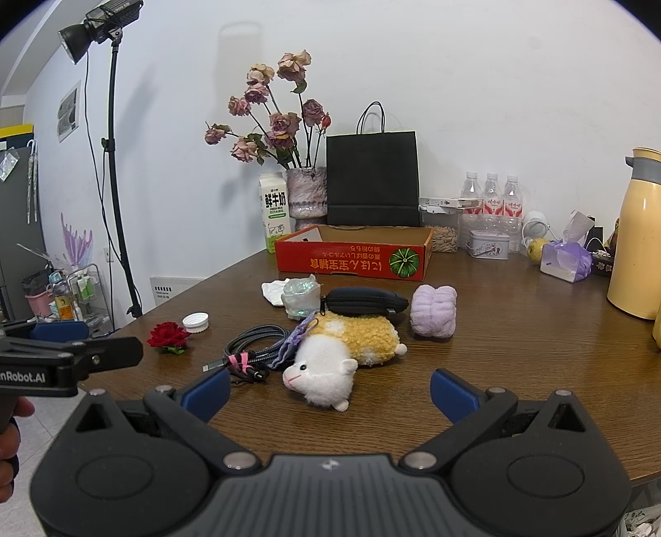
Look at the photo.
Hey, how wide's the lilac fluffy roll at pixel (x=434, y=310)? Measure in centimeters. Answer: 5.8
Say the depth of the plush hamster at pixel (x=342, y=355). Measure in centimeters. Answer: 27.8
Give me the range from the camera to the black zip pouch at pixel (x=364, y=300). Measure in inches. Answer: 12.7
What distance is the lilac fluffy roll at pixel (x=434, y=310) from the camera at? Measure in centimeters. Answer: 35.6
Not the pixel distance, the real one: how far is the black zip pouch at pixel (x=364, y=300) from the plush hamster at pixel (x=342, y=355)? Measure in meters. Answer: 0.071
